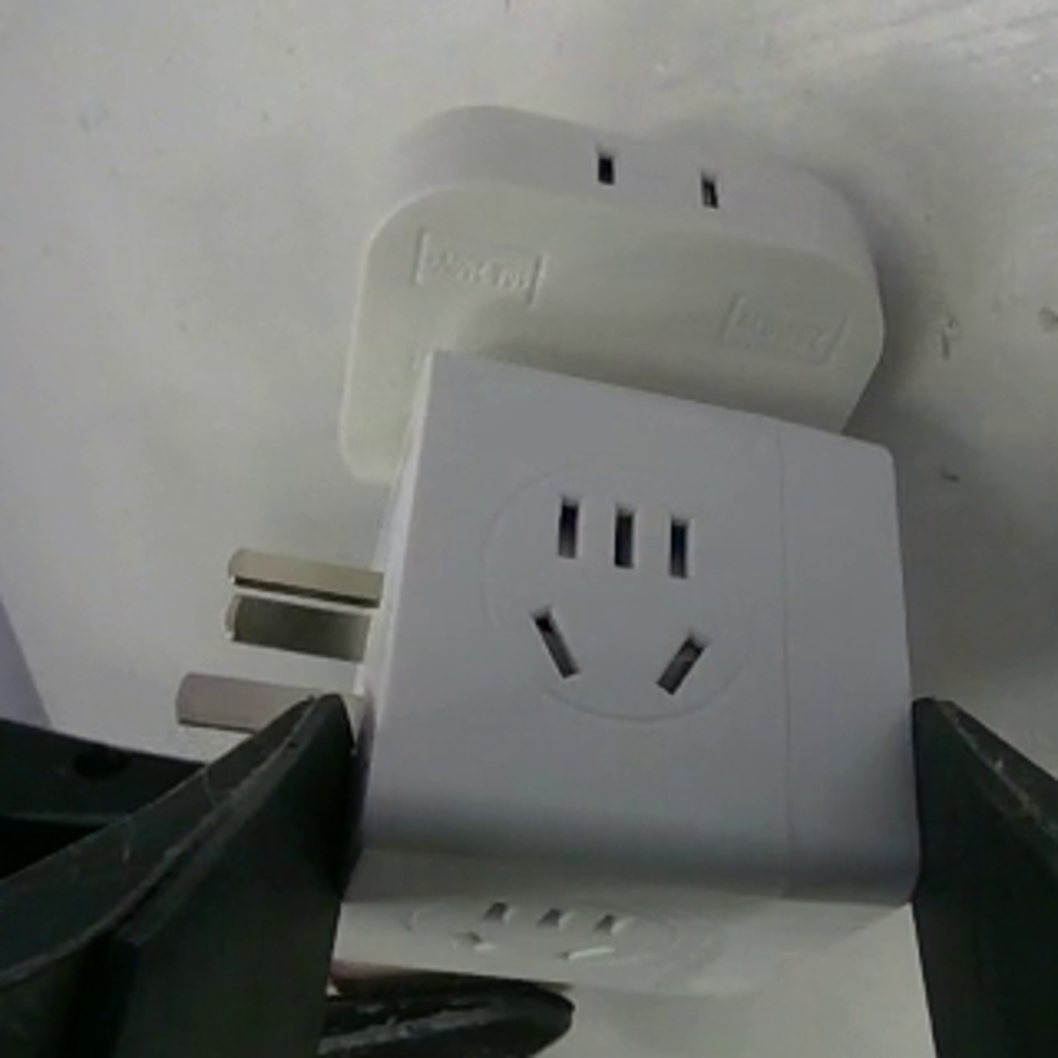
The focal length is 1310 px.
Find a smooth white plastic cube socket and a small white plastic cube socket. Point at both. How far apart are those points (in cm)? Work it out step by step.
Smooth white plastic cube socket: pixel (639, 785), depth ≈ 12.9 cm
Small white plastic cube socket: pixel (537, 243), depth ≈ 14.7 cm
Offset across the image ≈ 5.9 cm
Depth offset = 14.7 − 12.9 = 1.8 cm
Distance = √(offset across the image² + depth offset²) = √(5.9² + 1.8²) = 6.2 cm
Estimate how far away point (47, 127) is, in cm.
37.8
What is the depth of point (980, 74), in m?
0.148
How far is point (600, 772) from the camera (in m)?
0.128
